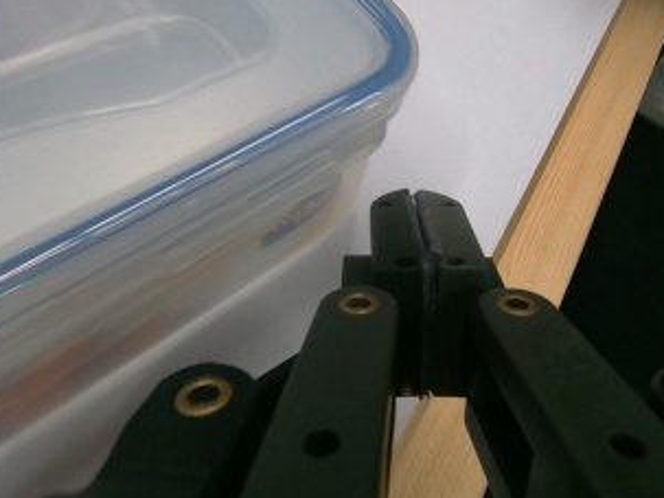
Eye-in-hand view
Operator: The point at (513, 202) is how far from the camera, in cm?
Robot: ~17.1 centimeters
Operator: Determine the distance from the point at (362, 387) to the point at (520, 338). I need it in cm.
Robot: ~2.5 centimeters
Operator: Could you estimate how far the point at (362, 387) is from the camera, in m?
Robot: ~0.061 meters
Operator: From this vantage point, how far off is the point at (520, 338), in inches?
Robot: ~2.7 inches
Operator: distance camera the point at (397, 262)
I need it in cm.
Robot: ~9.0 centimeters
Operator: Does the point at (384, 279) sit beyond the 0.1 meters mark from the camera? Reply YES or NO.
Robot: NO
